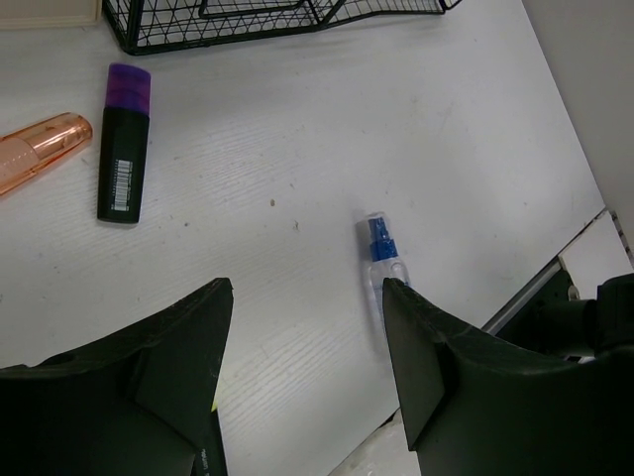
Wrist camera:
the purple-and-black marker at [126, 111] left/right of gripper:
left
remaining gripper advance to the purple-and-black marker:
14.2 cm
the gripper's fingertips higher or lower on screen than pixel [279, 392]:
higher
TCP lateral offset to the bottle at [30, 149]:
left 16.1 cm
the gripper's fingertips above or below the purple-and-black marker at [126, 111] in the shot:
below
